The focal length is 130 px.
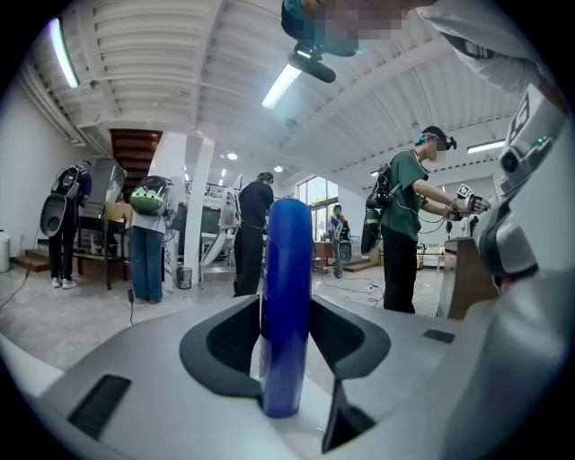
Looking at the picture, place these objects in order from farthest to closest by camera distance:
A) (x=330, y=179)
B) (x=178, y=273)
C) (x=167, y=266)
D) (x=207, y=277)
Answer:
(x=330, y=179)
(x=207, y=277)
(x=178, y=273)
(x=167, y=266)

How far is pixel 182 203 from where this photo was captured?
2032 millimetres

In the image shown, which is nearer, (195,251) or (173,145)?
(195,251)

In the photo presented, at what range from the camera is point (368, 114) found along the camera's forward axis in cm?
170.7

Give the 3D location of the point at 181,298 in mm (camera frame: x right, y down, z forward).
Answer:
(-1243, 833, 1258)

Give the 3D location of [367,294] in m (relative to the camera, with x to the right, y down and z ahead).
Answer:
(1.178, 0.977, 1.723)

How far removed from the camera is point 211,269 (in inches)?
73.05

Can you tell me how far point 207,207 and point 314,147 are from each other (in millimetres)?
2647

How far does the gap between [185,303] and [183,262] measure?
0.792 meters

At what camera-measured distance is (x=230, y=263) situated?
2.170 metres

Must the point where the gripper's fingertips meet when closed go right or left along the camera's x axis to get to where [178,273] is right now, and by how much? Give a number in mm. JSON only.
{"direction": "left", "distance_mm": 1575}

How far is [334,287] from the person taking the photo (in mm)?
2091

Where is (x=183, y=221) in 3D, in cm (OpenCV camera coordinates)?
(-178.5, -11.9, 200.9)

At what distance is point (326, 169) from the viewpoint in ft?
11.945

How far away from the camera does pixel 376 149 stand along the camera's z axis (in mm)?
2563

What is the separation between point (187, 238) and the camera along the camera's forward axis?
70.99 inches

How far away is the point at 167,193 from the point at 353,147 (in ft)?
11.447

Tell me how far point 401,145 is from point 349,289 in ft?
10.690

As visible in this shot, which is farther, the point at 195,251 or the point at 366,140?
the point at 366,140

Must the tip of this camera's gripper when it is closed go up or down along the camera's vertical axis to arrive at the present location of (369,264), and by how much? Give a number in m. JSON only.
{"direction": "down", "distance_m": 1.114}

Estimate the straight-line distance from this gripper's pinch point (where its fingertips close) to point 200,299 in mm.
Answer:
1809

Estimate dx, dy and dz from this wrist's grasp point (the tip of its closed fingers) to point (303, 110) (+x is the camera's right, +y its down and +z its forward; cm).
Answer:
(25.9, -203.9, 173.0)

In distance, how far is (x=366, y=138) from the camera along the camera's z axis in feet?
7.579

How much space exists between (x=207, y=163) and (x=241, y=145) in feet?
2.664

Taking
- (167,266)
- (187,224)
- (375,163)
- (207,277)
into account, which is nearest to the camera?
(167,266)

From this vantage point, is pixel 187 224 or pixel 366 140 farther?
pixel 366 140

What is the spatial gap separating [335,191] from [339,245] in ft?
9.339
